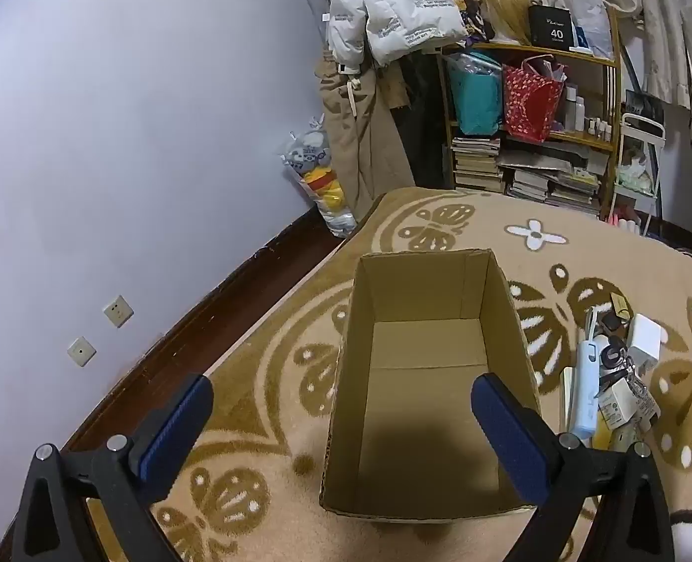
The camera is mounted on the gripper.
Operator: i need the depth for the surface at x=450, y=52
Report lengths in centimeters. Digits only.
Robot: 80.3
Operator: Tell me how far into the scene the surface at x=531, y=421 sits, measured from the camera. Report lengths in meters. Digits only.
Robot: 0.069
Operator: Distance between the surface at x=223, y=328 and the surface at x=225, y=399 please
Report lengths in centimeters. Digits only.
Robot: 82.7
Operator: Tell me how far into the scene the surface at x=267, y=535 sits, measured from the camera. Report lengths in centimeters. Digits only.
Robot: 21.1
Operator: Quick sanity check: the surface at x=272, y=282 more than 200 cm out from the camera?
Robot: no
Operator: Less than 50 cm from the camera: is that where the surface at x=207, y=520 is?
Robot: yes
